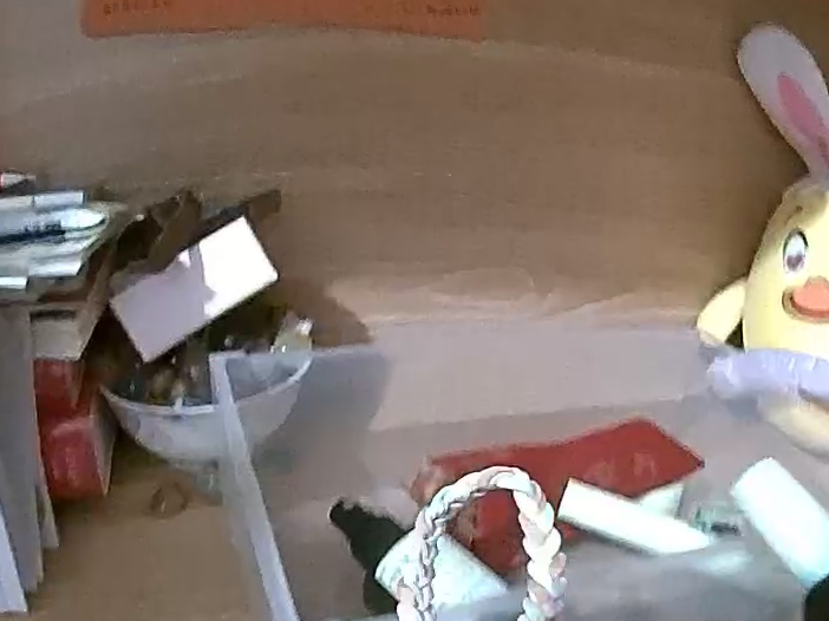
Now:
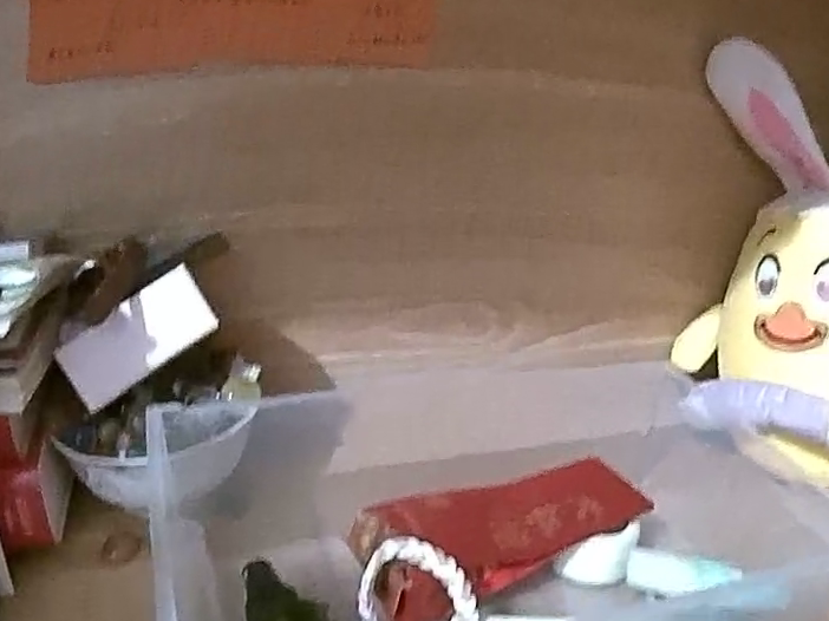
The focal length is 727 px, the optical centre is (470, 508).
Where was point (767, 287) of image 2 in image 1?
[794, 262]
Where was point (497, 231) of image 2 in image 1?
[538, 200]
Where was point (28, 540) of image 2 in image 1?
[75, 490]
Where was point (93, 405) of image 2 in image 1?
[147, 354]
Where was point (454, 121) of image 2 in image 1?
[501, 91]
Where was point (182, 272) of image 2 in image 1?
[242, 224]
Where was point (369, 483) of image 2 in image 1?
[417, 439]
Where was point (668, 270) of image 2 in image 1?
[699, 243]
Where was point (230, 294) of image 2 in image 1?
[281, 251]
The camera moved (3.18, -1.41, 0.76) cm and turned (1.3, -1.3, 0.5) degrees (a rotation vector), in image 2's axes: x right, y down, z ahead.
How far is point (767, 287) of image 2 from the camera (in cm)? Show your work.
In image 1: (794, 262)
Lens distortion: too large to triangulate
Estimated depth ≈ 38.0 cm
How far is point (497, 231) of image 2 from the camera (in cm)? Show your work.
In image 1: (538, 200)
Lens distortion: too large to triangulate
Estimated depth ≈ 39.6 cm
